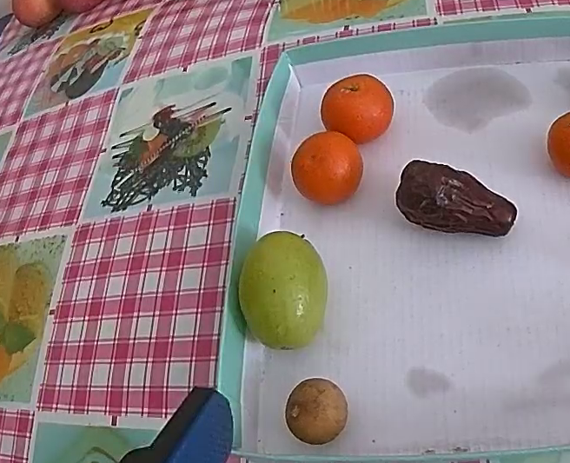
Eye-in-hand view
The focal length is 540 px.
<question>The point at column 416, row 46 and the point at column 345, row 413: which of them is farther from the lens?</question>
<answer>The point at column 416, row 46</answer>
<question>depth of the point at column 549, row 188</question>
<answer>Around 220 mm</answer>
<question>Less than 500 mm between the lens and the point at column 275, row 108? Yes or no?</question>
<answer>Yes</answer>
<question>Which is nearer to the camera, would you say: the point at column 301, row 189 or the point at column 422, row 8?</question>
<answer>The point at column 301, row 189</answer>
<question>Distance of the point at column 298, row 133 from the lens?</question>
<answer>Around 288 mm</answer>
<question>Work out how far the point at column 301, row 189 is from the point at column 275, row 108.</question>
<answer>Around 59 mm</answer>
